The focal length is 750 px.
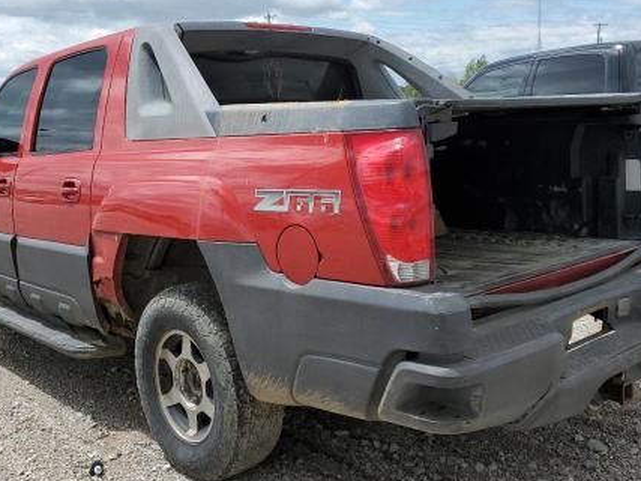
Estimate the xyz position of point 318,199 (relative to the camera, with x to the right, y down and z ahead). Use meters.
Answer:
(-0.01, -0.14, 2.47)

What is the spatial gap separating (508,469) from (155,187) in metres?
1.94

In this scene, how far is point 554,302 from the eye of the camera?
2891mm

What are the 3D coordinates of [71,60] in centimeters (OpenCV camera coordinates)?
(-137, -99, 409)

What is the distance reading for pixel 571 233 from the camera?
3.90m

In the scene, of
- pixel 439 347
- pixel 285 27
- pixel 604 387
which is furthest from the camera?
pixel 285 27

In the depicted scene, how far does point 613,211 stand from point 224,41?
2.11 metres

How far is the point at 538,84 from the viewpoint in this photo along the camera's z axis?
802 cm

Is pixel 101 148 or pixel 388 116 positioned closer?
pixel 388 116

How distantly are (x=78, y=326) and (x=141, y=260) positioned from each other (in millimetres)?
806

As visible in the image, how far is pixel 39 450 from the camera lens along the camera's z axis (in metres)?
3.67

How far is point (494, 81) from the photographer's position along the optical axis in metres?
8.64

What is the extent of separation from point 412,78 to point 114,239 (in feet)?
6.83

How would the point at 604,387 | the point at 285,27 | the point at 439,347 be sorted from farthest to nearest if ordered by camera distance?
1. the point at 285,27
2. the point at 604,387
3. the point at 439,347

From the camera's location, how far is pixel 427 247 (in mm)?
2390

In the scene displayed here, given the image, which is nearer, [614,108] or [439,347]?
[439,347]

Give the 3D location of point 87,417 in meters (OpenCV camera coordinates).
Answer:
(-1.24, 0.94, 4.03)

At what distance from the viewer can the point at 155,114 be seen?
3.30 metres

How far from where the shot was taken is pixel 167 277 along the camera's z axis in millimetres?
3496

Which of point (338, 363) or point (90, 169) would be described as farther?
point (90, 169)

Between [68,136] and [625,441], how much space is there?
3.16 meters

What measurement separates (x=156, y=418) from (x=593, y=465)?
1.94 meters

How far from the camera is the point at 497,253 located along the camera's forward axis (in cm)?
370
